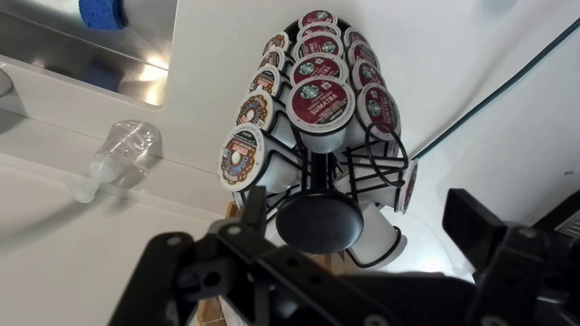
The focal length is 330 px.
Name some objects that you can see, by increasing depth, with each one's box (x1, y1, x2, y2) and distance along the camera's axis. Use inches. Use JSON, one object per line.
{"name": "coffee pod", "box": [218, 123, 300, 193], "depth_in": 9.0}
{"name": "coffee pod", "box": [287, 77, 355, 153], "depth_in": 9.5}
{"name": "coffee pod", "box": [344, 83, 401, 147], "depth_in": 10.7}
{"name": "coffee pod", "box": [334, 159, 418, 214], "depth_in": 10.7}
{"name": "coffee pod", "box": [347, 201, 406, 269], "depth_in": 10.8}
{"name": "coffee pod", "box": [234, 90, 296, 148], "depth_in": 11.0}
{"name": "coffee pod", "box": [289, 53, 348, 86], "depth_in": 11.5}
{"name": "coffee pod", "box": [350, 60, 387, 91], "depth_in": 12.4}
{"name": "coffee pod", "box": [249, 65, 292, 105], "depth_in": 12.8}
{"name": "coffee pod", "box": [293, 32, 343, 61], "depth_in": 13.3}
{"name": "coffee pod", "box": [347, 41, 380, 72], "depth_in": 14.2}
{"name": "coffee pod", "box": [258, 47, 294, 76], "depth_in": 14.4}
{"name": "coffee pod", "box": [297, 22, 341, 39], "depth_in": 15.4}
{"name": "coffee pod", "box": [343, 27, 369, 48], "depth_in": 16.1}
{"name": "coffee pod", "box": [262, 31, 291, 55], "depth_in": 16.3}
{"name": "coffee pod", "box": [298, 10, 338, 29], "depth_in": 17.1}
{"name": "black cable", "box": [412, 18, 580, 159], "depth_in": 18.9}
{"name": "clear plastic pump bottle", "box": [63, 120, 160, 203], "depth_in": 22.7}
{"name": "stainless steel sink", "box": [0, 0, 177, 105], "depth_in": 27.9}

